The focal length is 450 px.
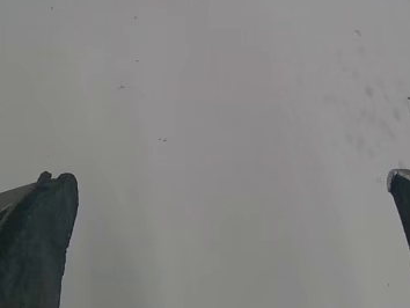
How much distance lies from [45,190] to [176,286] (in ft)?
0.323

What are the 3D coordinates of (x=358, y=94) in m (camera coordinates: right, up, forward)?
(0.095, 0.037, 0.278)

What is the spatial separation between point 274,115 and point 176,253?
91mm

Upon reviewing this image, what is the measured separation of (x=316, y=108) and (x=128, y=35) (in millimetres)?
113

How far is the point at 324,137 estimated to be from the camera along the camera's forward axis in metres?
0.247

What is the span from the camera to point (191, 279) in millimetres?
176

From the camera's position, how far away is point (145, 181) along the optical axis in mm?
179

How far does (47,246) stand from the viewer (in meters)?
0.083

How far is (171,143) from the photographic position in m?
0.191

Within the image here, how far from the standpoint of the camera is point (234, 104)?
21.7cm

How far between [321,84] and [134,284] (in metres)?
0.160

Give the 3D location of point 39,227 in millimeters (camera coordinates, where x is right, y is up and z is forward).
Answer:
(-29, -13, 79)

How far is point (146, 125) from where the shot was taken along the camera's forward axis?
0.187 m

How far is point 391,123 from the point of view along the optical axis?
0.942 ft

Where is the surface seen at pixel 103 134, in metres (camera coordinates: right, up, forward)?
(-0.039, 0.007, 0.176)

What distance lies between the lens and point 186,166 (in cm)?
19.2
